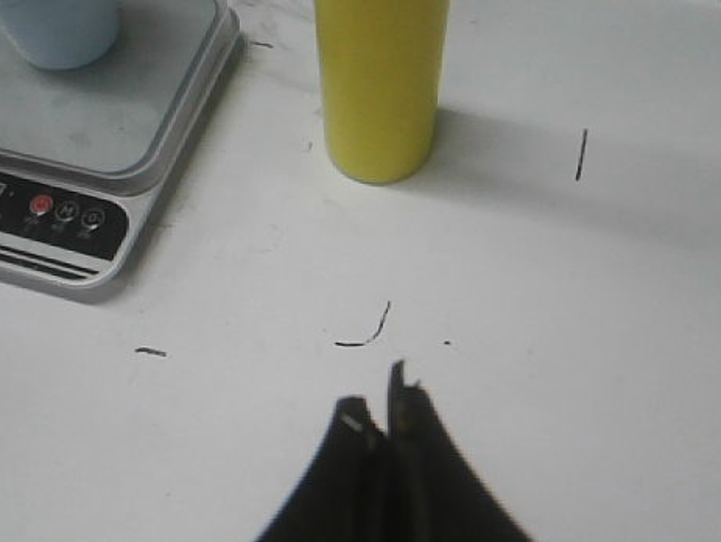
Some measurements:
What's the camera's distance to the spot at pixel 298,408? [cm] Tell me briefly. Roughly 37.4 cm from the viewpoint.
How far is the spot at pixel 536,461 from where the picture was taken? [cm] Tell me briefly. 36.1 cm or so.
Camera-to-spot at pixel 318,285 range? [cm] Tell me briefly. Looks like 40.5 cm.
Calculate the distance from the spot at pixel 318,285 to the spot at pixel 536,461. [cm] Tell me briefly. My estimate is 13.9 cm.
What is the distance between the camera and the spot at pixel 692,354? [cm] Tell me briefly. Somewhere near 38.6 cm.
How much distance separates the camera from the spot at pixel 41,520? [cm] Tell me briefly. Looks like 34.9 cm.
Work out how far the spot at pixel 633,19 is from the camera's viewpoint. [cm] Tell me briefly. Approximately 49.7 cm.
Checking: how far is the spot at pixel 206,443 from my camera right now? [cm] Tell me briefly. Roughly 36.6 cm.
